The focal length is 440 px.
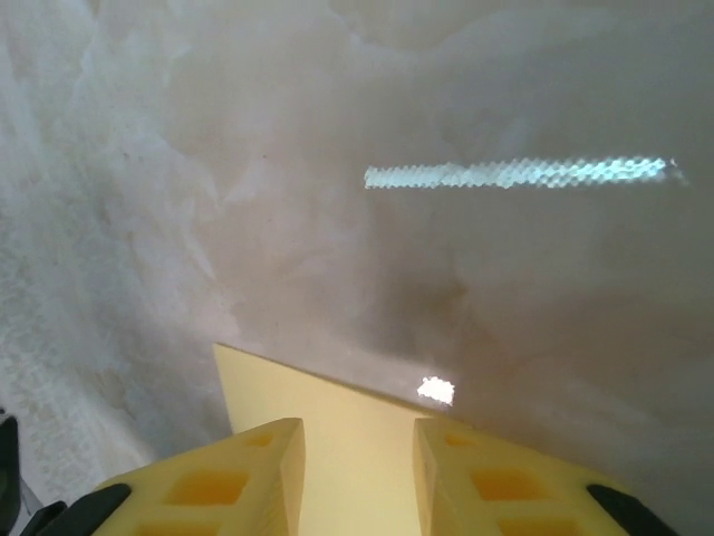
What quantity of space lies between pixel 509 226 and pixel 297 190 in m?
0.051

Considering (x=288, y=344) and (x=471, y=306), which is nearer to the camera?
(x=471, y=306)

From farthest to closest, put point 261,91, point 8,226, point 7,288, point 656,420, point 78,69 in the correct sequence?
point 7,288
point 8,226
point 78,69
point 261,91
point 656,420

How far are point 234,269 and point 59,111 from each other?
0.380ft

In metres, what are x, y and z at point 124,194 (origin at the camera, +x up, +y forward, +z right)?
(0.029, 0.162, -0.086)

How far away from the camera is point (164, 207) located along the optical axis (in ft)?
0.478

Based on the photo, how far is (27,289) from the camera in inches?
11.27

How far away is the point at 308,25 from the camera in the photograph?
0.293 feet

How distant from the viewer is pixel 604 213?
66 mm

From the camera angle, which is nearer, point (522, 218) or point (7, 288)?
point (522, 218)

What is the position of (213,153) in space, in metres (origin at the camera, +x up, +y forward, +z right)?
(0.033, 0.121, -0.040)

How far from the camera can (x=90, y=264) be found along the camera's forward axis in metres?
0.202

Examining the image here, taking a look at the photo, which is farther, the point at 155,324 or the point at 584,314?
the point at 155,324

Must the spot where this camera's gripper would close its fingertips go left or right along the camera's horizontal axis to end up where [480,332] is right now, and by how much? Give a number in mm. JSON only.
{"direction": "right", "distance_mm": 23}

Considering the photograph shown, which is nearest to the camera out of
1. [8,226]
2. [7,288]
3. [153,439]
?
[153,439]

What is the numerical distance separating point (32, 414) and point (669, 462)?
1.591 ft

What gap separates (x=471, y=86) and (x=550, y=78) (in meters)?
0.013

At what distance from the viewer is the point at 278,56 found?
9.7cm

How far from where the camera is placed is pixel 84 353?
24.8 cm

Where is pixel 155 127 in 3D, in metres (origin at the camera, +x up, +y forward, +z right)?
(0.045, 0.135, -0.063)

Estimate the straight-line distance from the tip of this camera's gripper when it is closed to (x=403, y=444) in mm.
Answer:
19

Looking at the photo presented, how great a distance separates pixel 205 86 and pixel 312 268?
5.6 centimetres

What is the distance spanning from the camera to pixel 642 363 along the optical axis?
6.8 cm

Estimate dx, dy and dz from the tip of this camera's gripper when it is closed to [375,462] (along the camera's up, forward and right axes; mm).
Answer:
(-15, 22, 4)

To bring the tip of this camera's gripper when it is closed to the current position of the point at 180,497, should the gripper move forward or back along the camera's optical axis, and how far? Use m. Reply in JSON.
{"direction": "back", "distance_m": 0.028}

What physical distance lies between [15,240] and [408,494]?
28.7 centimetres

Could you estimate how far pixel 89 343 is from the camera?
0.773 feet
